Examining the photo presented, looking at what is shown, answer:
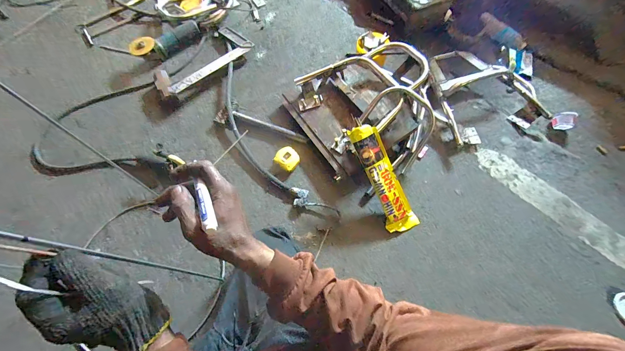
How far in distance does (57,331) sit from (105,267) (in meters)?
0.066

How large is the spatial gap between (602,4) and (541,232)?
0.828 metres

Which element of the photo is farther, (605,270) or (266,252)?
(605,270)

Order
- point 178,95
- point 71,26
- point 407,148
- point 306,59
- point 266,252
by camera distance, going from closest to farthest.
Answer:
point 266,252 → point 407,148 → point 178,95 → point 306,59 → point 71,26

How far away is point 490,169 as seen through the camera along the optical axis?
0.852 meters

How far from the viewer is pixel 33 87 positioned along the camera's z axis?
1.018 m

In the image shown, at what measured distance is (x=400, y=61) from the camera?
100.4 cm

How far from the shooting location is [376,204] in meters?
0.809

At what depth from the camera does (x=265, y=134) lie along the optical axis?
0.919 m

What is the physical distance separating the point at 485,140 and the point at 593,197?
1.122 ft

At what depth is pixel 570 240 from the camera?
2.529 ft

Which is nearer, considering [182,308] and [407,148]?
[182,308]

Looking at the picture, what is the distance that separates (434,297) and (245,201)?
0.583 metres

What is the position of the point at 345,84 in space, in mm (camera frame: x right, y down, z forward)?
(106, -291, 890)

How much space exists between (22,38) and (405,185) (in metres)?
1.652

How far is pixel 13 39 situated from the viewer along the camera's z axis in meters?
1.158

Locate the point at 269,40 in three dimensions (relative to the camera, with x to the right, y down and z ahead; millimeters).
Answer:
(-169, -531, 1093)

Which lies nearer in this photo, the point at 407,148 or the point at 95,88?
the point at 407,148

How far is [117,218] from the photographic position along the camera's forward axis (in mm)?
826

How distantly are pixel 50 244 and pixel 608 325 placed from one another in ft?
3.624

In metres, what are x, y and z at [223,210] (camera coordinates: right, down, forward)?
(-0.104, 0.041, 0.322)

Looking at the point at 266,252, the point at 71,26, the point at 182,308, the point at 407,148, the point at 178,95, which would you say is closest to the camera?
the point at 266,252

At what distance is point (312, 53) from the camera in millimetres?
1080
